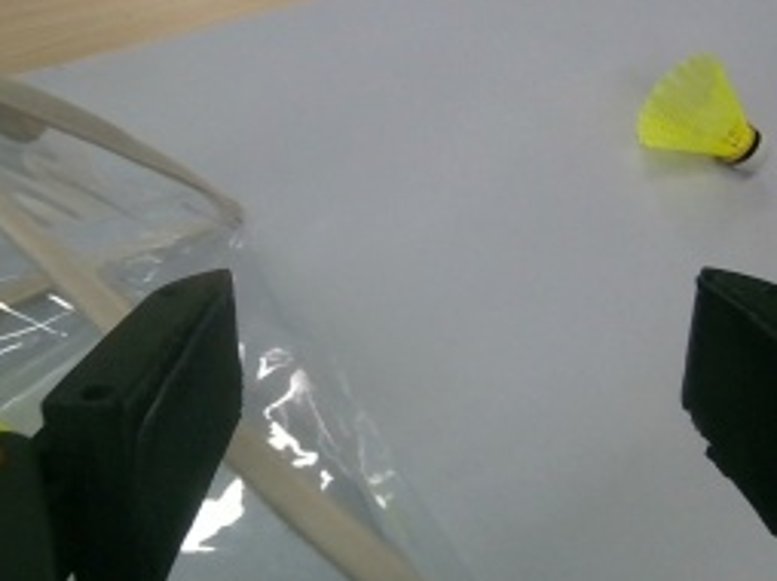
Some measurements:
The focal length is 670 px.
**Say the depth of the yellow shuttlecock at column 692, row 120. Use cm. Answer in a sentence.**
Relative to the camera, the yellow shuttlecock at column 692, row 120 sits at a depth of 40.7 centimetres.

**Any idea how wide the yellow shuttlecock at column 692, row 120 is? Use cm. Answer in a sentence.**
Width-wise, the yellow shuttlecock at column 692, row 120 comes in at 6.0 centimetres.

